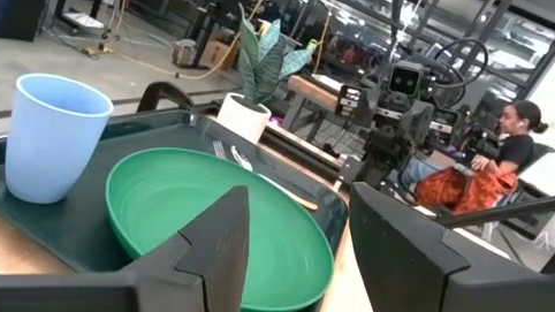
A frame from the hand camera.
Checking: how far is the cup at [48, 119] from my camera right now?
Close to 298 millimetres.
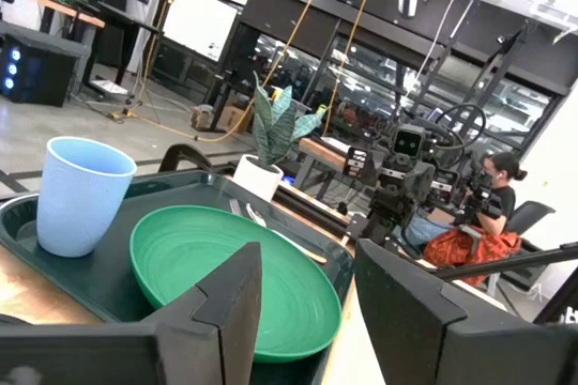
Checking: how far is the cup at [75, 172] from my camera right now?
Close to 296 millimetres.
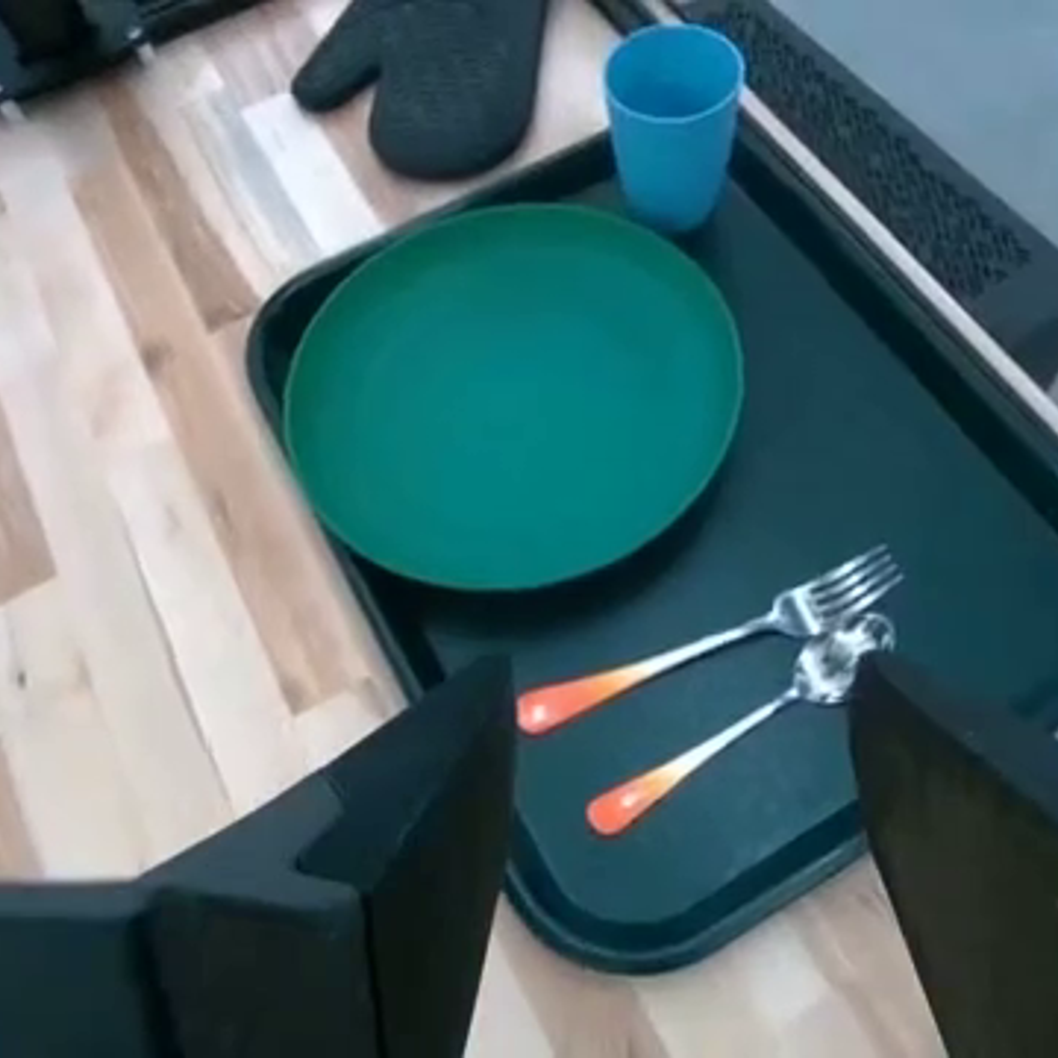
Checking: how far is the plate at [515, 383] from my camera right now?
Close to 563 millimetres.
